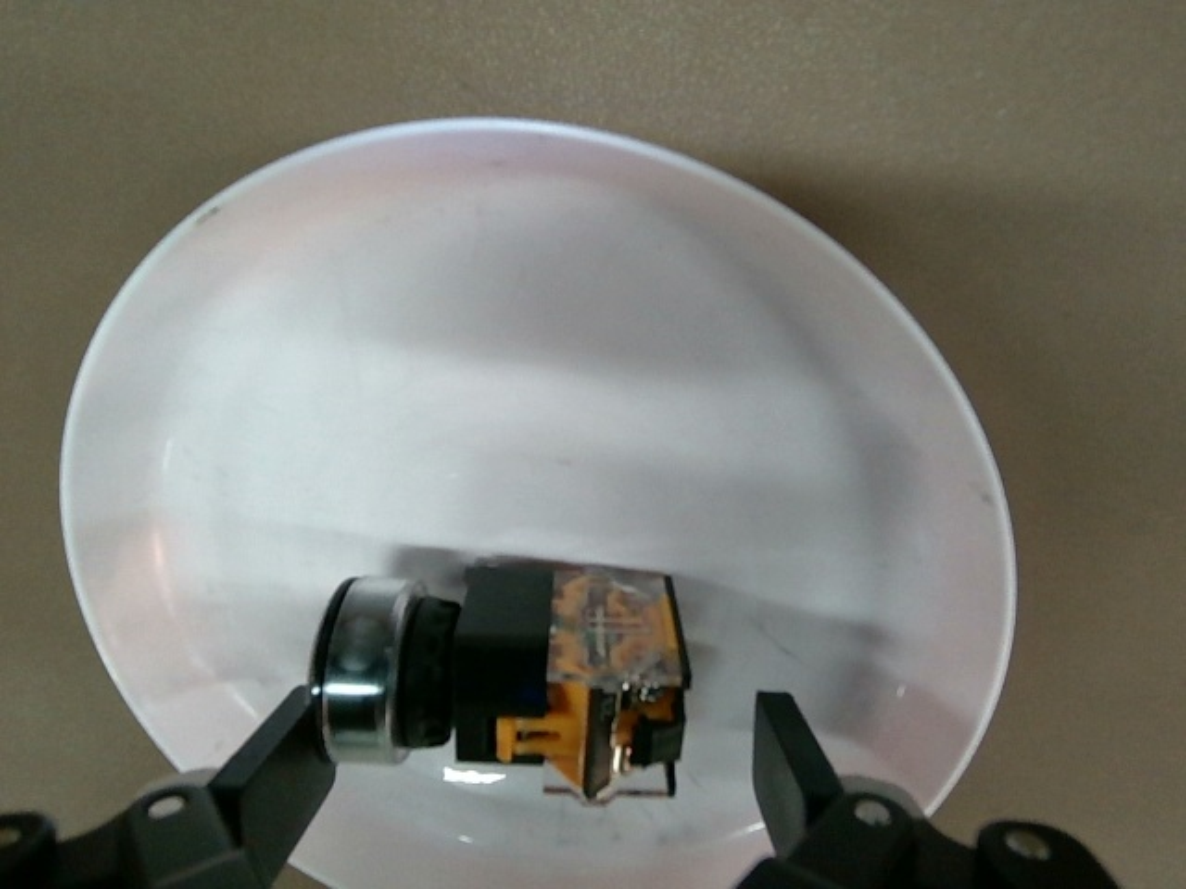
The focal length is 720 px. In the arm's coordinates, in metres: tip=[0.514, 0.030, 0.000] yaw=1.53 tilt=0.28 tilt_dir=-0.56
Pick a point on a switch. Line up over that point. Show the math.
Switch: at (538, 676)
Spot straight below the gripper: (552, 703)
Gap right in the image ~ 0.005 m
Gap up in the image ~ 0.033 m
Image right, in the arm's axes = (cos(yaw), sin(yaw)) = (cos(1.53), sin(1.53)) = (0.041, 0.999)
Image up, in the arm's axes = (-sin(yaw), cos(yaw)) = (-0.999, 0.041)
Move = gap right * image right + gap up * image up = 0.005 * (0.041, 0.999) + 0.033 * (-0.999, 0.041) = (-0.033, 0.006) m
Goal = tip + move = (0.514, 0.030) + (-0.033, 0.006) = (0.481, 0.036) m
Distance to move = sqrt((-0.033)**2 + 0.006**2) = 0.034 m
Lined up before the move (within 0.02 m)? 0.034 >= 0.02, so no
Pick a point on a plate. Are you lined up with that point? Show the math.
Plate: at (521, 334)
Spot straight below the gripper: (552, 703)
Gap right in the image ~ -0.003 m
Gap up in the image ~ 0.086 m
Image right, in the arm's axes = (cos(yaw), sin(yaw)) = (cos(1.53), sin(1.53)) = (0.041, 0.999)
Image up, in the arm's axes = (-sin(yaw), cos(yaw)) = (-0.999, 0.041)
Move = gap right * image right + gap up * image up = -0.003 * (0.041, 0.999) + 0.086 * (-0.999, 0.041) = (-0.086, 0.001) m
Goal = tip + move = (0.514, 0.030) + (-0.086, 0.001) = (0.428, 0.031) m
Distance to move = sqrt((-0.086)**2 + 0.001**2) = 0.086 m
Lined up (within 0.02 m)? 0.086 >= 0.02, so no
